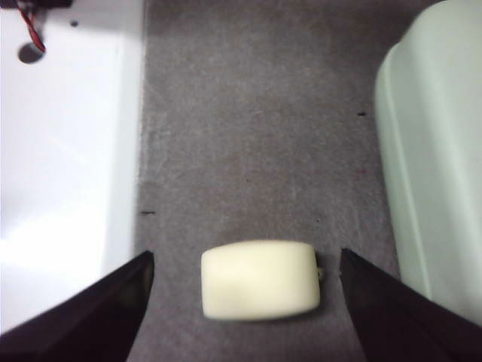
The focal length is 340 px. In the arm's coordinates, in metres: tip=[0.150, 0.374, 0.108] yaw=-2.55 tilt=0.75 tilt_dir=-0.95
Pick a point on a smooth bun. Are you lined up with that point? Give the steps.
Smooth bun: pixel (260, 280)
Going straight down, the gripper lands at: (250, 274)
Error right in the picture ≈ 0.005 m
Error up in the picture ≈ -0.002 m
Picture right, in the arm's axes = (cos(yaw), sin(yaw)) = (cos(-2.55), sin(-2.55)) = (-0.830, -0.558)
Picture up, in the arm's axes = (-sin(yaw), cos(yaw)) = (0.558, -0.830)
Move = error right × picture right + error up × picture up = 0.005 × (-0.830, -0.558) + (-0.002) × (0.558, -0.830) = (-0.005, -0.001) m
Target = tip + move = (0.150, 0.374) + (-0.005, -0.001) = (0.145, 0.373) m
Length of the move = √((-0.005)² + (-0.001)²) = 0.005 m
Lined up (within 0.02 m)? 0.005 < 0.02, so yes
